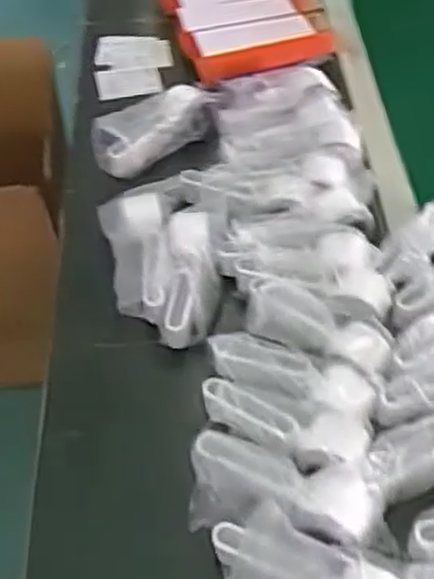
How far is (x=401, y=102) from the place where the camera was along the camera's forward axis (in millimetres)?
1739

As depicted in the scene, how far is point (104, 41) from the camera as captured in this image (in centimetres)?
122.1

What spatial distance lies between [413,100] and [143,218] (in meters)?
1.002

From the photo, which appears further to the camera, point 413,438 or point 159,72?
point 159,72

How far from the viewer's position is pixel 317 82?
1.055 metres

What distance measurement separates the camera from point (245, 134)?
0.995 m

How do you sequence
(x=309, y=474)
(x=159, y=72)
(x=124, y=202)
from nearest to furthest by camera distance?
(x=309, y=474)
(x=124, y=202)
(x=159, y=72)

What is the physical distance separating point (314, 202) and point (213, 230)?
0.126 meters

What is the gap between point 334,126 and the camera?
0.987m

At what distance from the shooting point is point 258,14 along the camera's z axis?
1.180m

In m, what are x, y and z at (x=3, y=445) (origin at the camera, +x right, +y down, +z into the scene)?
(-0.424, 0.306, 1.615)

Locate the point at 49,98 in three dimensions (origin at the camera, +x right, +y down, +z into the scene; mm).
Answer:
(-360, -410, 1658)

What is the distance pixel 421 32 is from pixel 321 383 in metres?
1.097

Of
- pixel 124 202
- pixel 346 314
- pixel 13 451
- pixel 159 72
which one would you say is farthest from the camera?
pixel 13 451

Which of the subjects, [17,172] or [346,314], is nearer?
[346,314]

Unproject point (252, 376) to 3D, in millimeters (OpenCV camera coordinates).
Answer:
(35, 85, 801)

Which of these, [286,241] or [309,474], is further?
[286,241]

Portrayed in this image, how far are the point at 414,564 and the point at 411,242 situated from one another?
1.105ft

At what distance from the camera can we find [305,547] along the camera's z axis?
26.40 inches

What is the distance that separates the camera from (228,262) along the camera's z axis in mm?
900

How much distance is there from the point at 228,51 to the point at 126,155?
24.5 cm

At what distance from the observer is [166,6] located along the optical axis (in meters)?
1.278

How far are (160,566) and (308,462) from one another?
0.174 metres
